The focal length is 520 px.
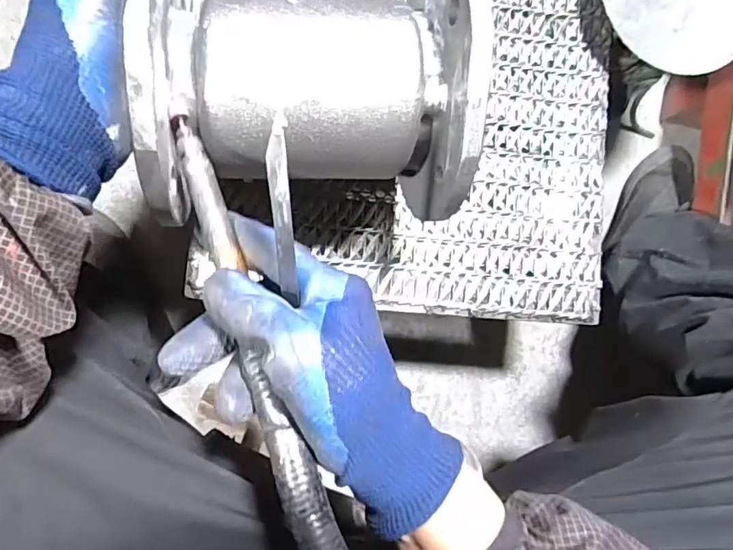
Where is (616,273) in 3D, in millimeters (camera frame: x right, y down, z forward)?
(298, -2, 616)

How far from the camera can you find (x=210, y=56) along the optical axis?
0.284 m

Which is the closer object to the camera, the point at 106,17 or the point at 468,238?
the point at 106,17

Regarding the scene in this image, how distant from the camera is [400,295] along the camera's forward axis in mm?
486

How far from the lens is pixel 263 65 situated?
29.2 centimetres

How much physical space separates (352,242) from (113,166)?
254 mm

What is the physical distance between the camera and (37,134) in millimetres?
218

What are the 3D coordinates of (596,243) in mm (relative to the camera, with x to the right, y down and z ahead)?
(226, -32, 507)

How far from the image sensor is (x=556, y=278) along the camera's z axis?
506 millimetres

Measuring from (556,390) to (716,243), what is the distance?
0.291 metres

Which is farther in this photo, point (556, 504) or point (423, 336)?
point (423, 336)

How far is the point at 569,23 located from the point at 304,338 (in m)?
0.464

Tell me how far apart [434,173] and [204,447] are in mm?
239

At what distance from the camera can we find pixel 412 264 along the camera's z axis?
48.9cm

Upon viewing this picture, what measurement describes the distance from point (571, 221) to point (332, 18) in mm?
319

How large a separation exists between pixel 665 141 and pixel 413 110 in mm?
590

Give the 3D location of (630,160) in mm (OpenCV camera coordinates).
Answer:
(387, -169, 753)

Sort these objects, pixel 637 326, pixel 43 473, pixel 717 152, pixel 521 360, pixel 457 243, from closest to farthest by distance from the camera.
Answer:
pixel 43 473 → pixel 457 243 → pixel 637 326 → pixel 717 152 → pixel 521 360

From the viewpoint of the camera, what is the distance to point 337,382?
22.5cm

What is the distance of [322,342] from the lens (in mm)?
227

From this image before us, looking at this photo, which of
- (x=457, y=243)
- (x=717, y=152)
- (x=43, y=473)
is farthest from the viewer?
(x=717, y=152)

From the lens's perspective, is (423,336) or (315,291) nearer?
(315,291)

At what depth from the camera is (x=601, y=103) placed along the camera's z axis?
514 mm
